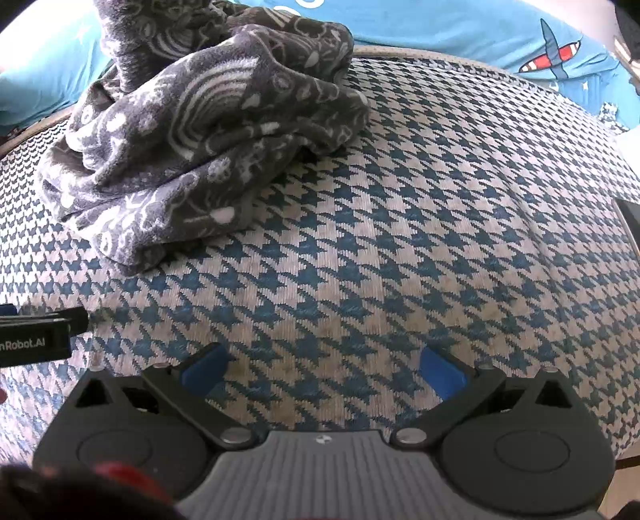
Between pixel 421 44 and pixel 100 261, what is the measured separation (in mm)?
535

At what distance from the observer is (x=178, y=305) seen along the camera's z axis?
18.8 centimetres

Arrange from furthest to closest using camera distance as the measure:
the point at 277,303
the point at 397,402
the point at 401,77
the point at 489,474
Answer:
the point at 401,77 > the point at 277,303 > the point at 397,402 > the point at 489,474

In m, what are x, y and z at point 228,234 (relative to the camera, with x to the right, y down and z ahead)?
(-0.072, -0.033, 0.215)

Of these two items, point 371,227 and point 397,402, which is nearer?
point 397,402

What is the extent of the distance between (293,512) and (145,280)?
0.209 m

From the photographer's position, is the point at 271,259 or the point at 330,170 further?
the point at 330,170

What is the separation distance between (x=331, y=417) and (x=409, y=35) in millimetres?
527

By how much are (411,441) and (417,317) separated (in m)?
0.140

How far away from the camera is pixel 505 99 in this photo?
334 mm

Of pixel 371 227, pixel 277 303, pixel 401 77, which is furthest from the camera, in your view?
pixel 401 77

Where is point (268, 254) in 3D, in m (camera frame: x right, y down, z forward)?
(-0.039, -0.016, 0.207)

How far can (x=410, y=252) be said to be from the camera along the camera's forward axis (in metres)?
0.208

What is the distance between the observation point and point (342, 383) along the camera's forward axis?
16.8 cm

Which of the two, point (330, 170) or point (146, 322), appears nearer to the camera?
point (146, 322)

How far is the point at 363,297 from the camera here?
0.632ft

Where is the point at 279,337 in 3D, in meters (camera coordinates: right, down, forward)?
(-0.027, 0.037, 0.180)

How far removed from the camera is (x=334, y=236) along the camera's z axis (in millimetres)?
214

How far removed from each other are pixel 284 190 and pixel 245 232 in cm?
4.8

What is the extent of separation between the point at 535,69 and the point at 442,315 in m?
0.575

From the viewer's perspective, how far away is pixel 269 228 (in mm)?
217

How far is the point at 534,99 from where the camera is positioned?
1.168 feet

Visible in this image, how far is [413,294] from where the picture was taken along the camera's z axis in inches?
7.63
